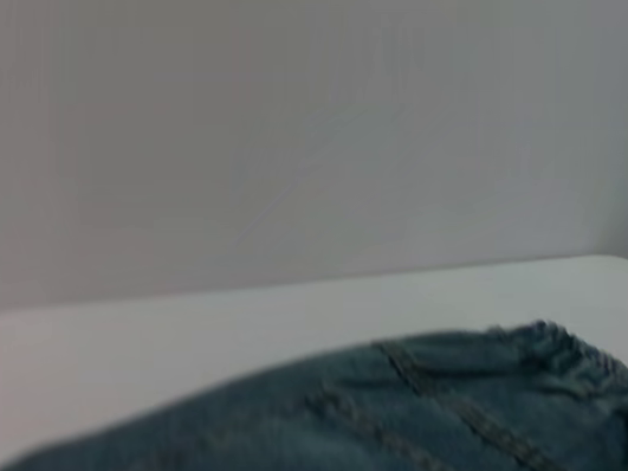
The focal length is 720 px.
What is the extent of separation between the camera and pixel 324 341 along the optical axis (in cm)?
48.0

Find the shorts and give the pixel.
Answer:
(400, 450)

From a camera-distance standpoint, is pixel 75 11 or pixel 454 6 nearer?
pixel 75 11

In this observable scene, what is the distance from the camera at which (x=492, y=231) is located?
0.675m

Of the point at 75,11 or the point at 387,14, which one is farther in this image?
the point at 387,14

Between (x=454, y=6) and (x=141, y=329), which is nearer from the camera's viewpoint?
(x=141, y=329)

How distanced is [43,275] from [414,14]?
332 mm

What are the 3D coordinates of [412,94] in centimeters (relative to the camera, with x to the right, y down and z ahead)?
(7.8, -11.3, 58.0)

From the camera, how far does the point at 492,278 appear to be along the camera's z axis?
0.650 metres

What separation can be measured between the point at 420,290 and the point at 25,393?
33.1cm

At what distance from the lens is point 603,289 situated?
2.138 feet

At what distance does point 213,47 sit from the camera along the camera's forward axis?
0.480 m

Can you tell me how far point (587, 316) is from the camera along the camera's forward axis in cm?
57.7

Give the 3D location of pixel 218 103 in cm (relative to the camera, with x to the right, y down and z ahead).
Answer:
(-6.6, -9.1, 49.4)

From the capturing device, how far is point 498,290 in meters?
0.618

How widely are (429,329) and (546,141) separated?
0.258 m

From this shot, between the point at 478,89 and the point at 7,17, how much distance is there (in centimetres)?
37.3

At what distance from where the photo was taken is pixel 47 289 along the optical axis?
1.527 ft
